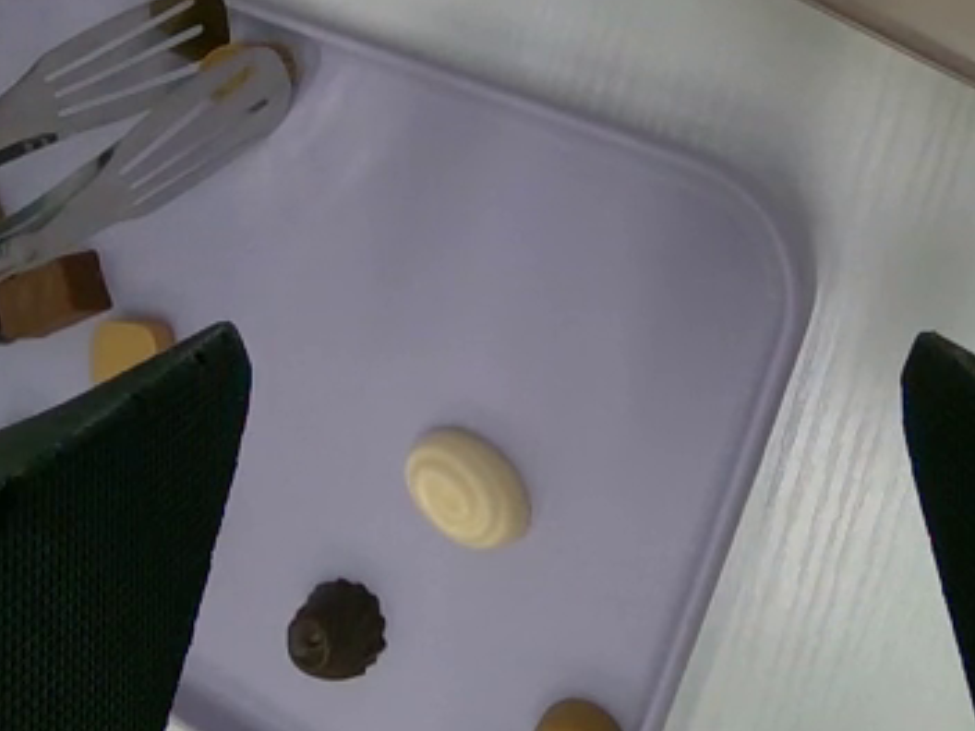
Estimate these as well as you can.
### Left or right of the gripper: the lilac tray seen at [441, 253]?
Left.

### What advance is still needed to bring the fingertips level with the lilac tray seen at [441, 253]? I need it in cm. Roughly is fine.
11 centimetres.

